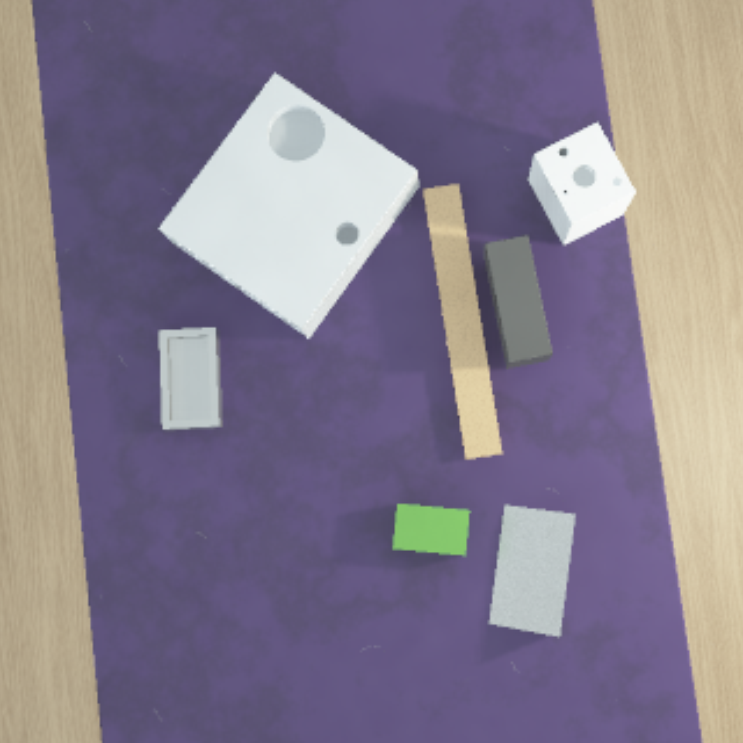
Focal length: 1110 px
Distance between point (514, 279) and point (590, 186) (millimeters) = 105
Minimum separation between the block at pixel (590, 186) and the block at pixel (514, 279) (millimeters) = 33
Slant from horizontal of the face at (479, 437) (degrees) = 0
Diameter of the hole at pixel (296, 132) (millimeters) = 52
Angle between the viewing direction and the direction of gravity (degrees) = 8
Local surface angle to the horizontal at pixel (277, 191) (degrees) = 0
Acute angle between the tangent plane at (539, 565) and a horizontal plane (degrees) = 27
